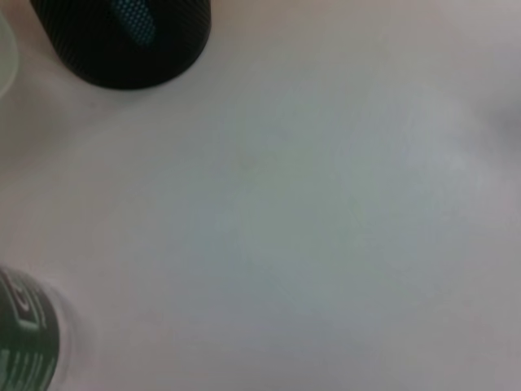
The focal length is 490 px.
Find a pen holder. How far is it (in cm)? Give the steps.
Position in the image: (123, 49)
Opposite edges: (52, 44), (205, 44)
Size in pixels = 205 - 52 = 153 px
Actual size ≈ 6.9 cm
Depth = focal length * actual size / size in pixels = 490 * 6.9 / 153 = 22.1 cm
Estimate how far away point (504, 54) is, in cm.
25.5
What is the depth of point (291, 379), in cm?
19.8
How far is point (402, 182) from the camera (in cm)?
22.9
